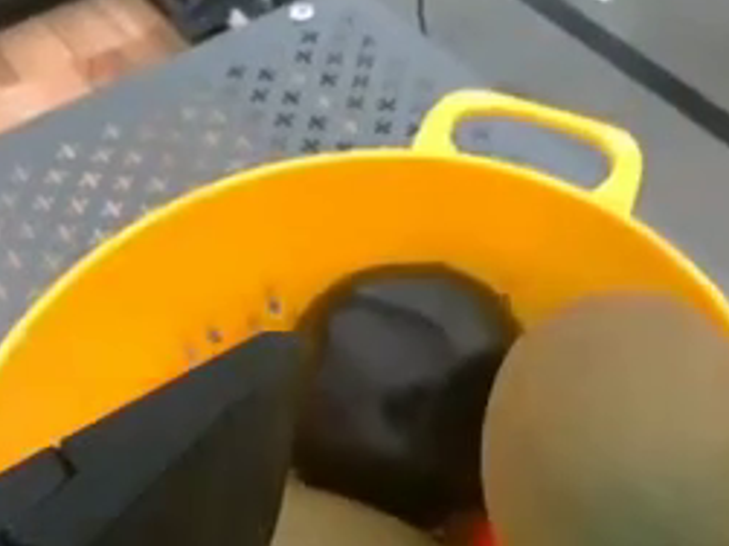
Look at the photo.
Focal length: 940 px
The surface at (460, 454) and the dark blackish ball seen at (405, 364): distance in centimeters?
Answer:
2.1cm
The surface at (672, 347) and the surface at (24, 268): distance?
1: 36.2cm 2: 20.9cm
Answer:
2
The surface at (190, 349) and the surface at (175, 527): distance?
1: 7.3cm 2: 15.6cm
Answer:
2
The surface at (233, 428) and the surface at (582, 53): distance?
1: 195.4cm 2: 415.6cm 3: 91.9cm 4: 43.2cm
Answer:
1
